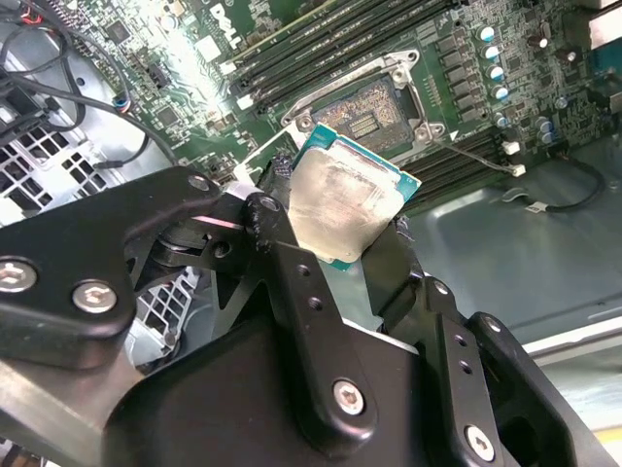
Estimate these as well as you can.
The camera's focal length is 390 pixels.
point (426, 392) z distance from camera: 8.1 cm
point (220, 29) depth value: 24.3 cm
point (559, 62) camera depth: 25.0 cm
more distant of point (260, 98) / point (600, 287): Point (260, 98)
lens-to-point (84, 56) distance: 26.4 cm
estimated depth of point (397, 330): 11.4 cm
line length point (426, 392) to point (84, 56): 30.0 cm
